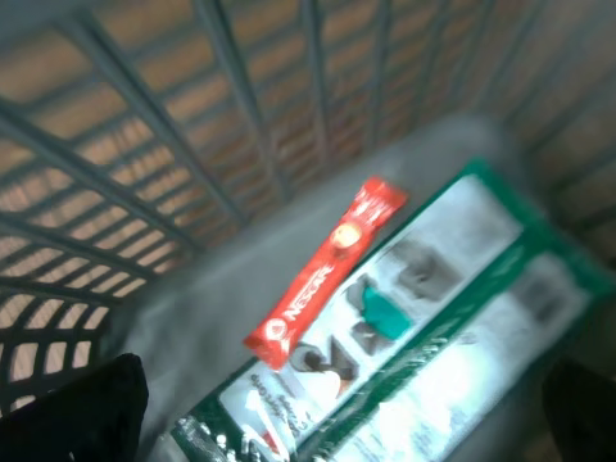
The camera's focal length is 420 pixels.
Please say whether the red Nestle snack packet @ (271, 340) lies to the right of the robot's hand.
No.
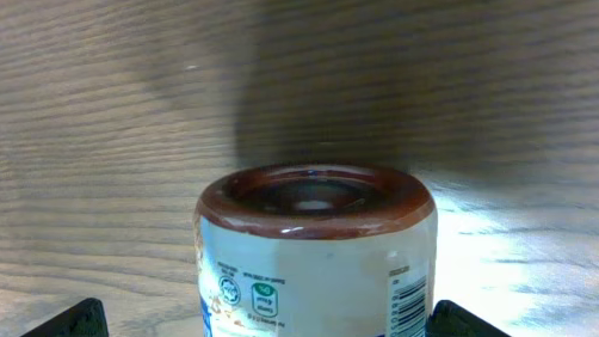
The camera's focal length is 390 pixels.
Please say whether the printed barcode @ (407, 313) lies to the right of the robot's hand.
Yes.
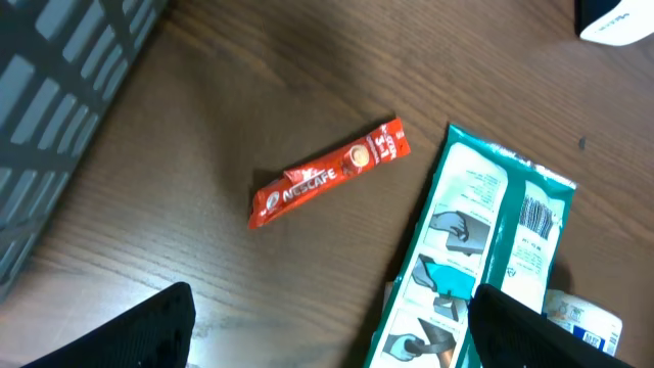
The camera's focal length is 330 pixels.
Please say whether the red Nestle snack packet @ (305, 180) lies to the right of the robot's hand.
No.
